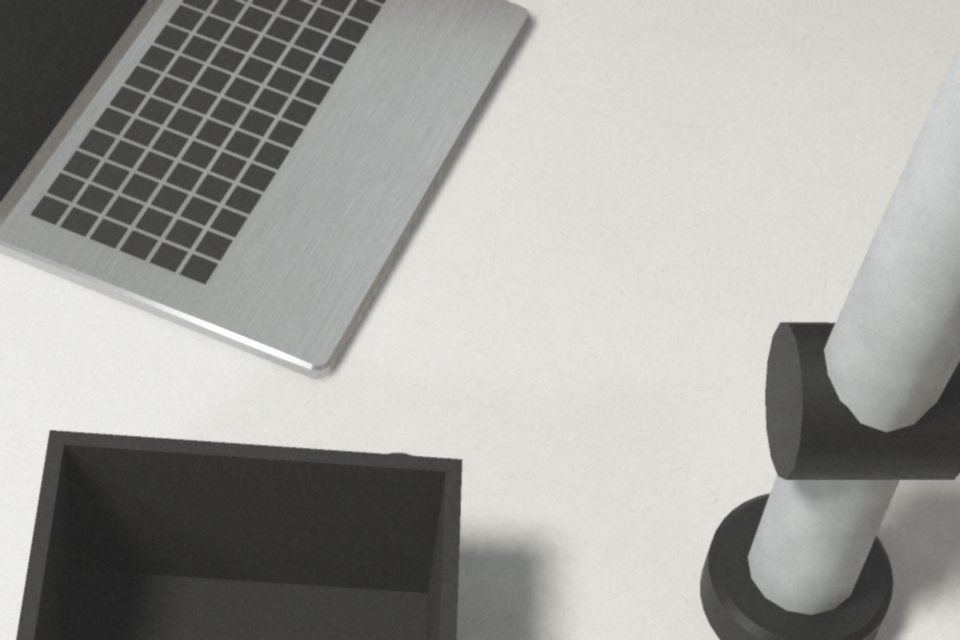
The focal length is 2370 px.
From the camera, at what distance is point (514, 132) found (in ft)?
4.742

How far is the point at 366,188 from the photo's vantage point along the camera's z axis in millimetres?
1393

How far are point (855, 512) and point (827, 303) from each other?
0.268 metres

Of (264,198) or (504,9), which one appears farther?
(504,9)

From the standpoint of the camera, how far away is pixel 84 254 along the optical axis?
52.93 inches

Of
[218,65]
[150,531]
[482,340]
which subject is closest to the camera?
[150,531]

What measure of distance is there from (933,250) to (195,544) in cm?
43.7

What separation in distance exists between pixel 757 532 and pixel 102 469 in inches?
13.14

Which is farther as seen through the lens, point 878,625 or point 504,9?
point 504,9

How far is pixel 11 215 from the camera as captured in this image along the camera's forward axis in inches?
53.40

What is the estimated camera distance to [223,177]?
138.8 cm

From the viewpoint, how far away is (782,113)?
4.840ft

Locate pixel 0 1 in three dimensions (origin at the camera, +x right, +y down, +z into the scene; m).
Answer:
(-0.273, -0.182, 1.353)

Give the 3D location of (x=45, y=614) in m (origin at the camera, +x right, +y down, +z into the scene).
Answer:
(-0.204, 0.138, 1.115)

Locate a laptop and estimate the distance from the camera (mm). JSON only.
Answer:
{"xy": [237, 151], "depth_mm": 1399}

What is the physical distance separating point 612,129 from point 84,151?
32.0cm

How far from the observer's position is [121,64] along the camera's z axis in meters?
1.433

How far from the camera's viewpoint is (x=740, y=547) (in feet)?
4.070
